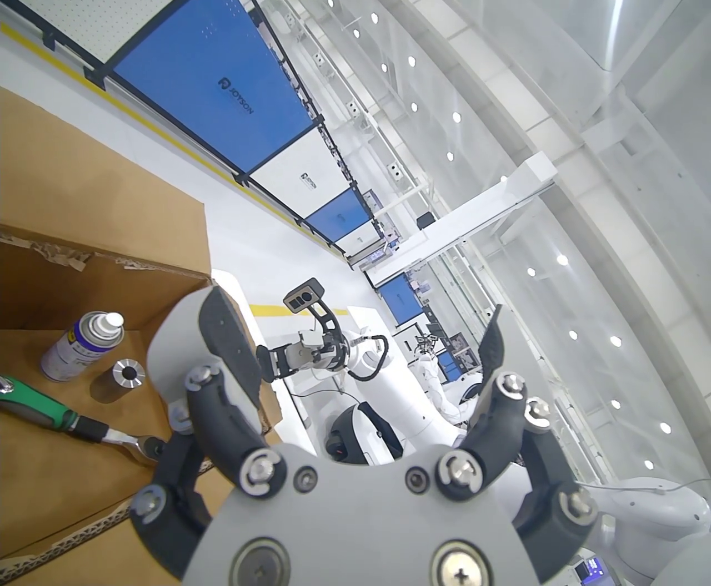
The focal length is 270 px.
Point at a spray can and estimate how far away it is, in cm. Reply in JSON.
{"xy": [97, 332], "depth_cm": 25.0}
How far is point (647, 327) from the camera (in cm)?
448.1
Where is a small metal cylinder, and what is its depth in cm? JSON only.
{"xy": [126, 375], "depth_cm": 30.6}
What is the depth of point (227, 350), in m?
0.089
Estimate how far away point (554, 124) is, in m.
4.644
